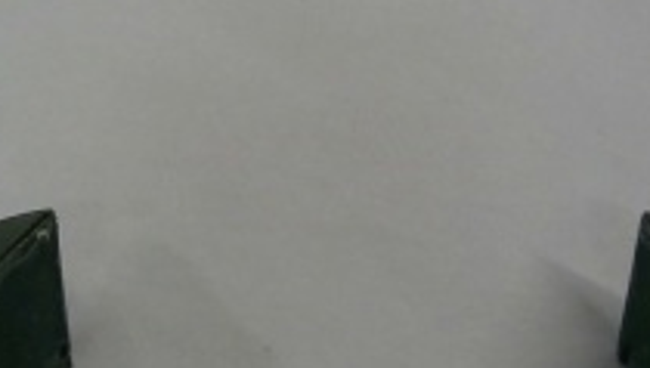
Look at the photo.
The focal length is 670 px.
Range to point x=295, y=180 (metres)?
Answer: Maybe 0.118 m.
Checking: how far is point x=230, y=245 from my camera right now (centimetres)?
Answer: 11.1 cm, roughly.
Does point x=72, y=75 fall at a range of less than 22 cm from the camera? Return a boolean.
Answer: True
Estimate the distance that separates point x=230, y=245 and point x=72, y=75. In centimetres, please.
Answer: Approximately 4.7 cm.
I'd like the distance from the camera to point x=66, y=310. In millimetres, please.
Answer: Roughly 101 mm.
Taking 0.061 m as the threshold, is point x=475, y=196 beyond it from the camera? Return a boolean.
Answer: True
